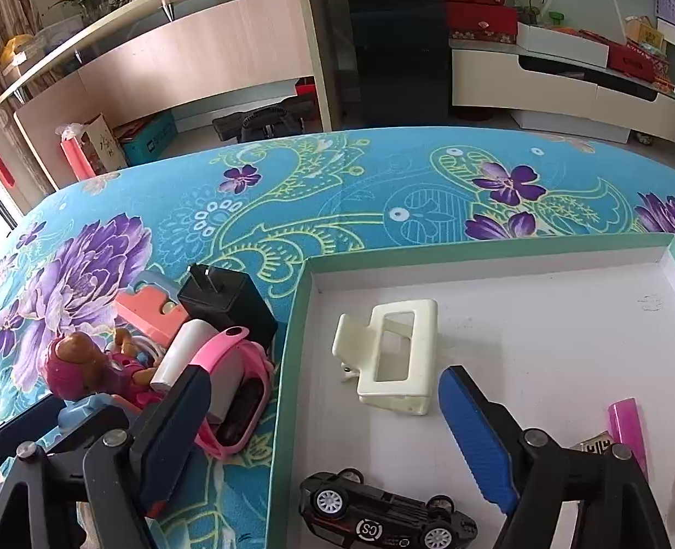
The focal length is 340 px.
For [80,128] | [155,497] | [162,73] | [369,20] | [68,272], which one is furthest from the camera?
[162,73]

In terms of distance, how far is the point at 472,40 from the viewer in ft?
3.221

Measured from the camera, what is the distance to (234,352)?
0.166 m

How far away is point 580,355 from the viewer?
0.503ft

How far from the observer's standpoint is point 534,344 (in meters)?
0.165

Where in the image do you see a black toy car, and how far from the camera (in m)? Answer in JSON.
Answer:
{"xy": [386, 514], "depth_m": 0.101}

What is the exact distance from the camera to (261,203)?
0.910 ft

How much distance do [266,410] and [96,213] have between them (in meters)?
0.339

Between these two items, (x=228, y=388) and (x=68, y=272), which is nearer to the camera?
(x=228, y=388)

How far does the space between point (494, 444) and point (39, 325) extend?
362 mm

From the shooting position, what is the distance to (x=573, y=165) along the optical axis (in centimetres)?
26.2

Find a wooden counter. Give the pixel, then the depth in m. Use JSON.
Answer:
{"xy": [214, 51], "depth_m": 1.082}

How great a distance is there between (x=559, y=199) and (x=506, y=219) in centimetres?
6.6

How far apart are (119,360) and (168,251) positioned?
0.129 metres

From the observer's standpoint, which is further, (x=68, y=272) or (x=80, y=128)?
(x=80, y=128)

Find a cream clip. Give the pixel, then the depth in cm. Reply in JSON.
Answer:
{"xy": [390, 354], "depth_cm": 15.5}

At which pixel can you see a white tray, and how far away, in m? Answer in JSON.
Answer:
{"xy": [596, 253], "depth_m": 0.181}

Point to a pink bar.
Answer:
(628, 427)

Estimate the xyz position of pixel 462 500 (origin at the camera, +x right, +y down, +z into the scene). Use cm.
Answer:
(5.9, 10.3, 12.1)

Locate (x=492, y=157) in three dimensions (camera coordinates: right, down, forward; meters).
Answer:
(0.147, -0.110, 0.278)

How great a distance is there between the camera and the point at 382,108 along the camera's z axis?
1105 millimetres

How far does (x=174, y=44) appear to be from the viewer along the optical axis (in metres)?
1.029
